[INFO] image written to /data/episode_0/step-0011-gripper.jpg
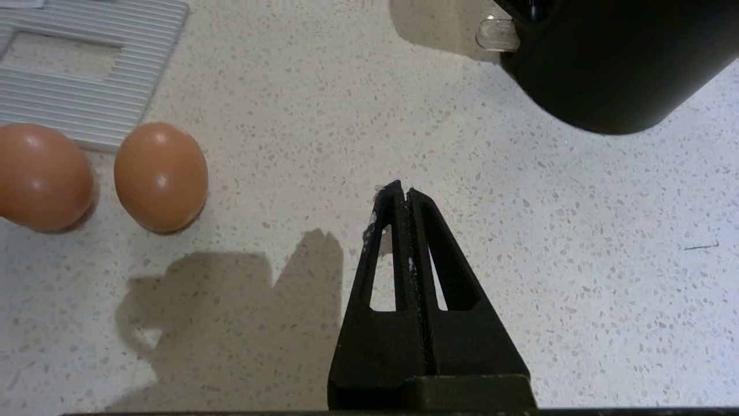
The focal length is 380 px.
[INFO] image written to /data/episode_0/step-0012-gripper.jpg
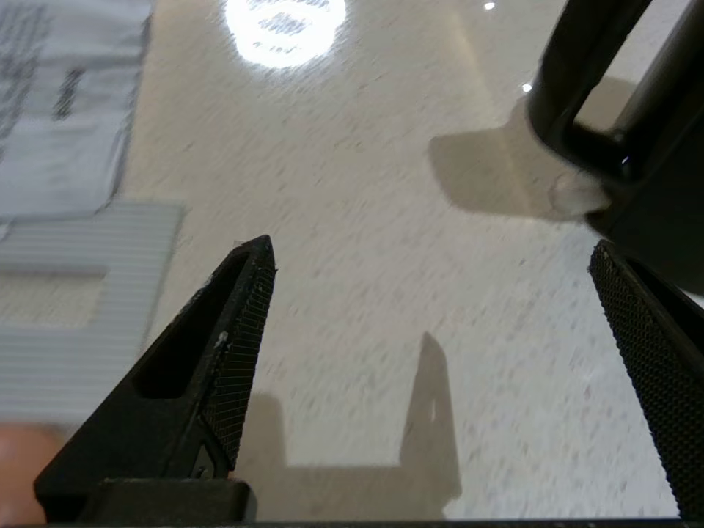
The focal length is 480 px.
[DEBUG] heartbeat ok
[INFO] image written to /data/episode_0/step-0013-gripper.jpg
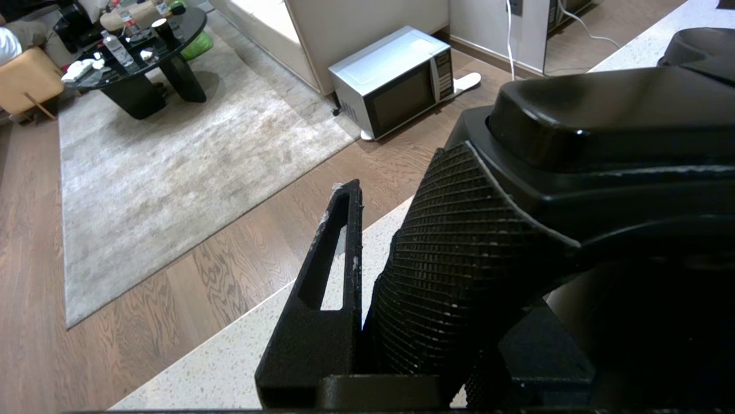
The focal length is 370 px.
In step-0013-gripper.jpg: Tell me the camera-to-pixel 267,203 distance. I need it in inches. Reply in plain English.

I'd say 70.9 inches.

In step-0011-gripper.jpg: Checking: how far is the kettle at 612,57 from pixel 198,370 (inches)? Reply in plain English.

I get 11.1 inches.

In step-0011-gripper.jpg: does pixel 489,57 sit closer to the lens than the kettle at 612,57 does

No.

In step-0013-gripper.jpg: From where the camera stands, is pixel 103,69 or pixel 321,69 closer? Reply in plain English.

Pixel 321,69, it seems.

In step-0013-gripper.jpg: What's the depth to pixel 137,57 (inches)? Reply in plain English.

That's 85.2 inches.

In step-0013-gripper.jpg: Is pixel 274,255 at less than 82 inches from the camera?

Yes.

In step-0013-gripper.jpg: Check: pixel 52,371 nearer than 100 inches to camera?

Yes.

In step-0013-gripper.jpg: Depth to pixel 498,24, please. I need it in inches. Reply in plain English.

Roughly 70.3 inches from the viewpoint.

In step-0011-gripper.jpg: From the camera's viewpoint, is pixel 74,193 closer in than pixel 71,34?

Yes.

